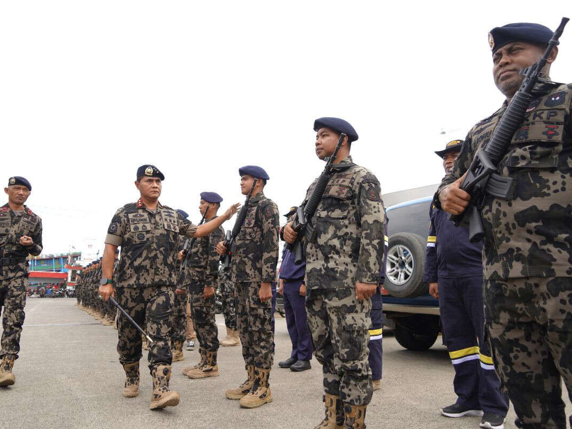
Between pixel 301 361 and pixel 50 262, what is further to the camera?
pixel 50 262

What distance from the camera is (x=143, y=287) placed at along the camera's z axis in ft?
14.7

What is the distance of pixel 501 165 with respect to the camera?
82.3 inches

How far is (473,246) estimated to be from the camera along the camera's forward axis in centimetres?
379

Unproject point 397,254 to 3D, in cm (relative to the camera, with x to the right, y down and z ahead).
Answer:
(146, 53, 598)

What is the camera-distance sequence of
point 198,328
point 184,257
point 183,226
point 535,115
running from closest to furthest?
point 535,115
point 183,226
point 198,328
point 184,257

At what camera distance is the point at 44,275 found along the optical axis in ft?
207

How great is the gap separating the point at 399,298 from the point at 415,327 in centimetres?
104

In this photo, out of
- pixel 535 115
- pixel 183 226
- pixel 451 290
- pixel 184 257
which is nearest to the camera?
pixel 535 115

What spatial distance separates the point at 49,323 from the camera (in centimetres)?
1355

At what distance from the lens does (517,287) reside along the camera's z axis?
75.9 inches

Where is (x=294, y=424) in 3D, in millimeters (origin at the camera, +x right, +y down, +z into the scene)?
(67, 1660, 3583)

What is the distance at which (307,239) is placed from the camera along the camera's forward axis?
11.6ft

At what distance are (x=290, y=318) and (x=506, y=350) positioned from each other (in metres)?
5.07

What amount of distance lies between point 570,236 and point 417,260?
3815mm

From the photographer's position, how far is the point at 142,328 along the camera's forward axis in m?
4.49

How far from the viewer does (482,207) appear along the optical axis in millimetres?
2148

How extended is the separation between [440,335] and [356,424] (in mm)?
6661

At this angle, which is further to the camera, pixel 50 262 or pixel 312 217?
pixel 50 262

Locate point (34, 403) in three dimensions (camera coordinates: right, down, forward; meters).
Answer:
(-2.35, 1.77, 4.17)

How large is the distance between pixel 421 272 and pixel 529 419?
12.0 ft

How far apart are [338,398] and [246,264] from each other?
193 centimetres

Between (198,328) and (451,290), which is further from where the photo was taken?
(198,328)
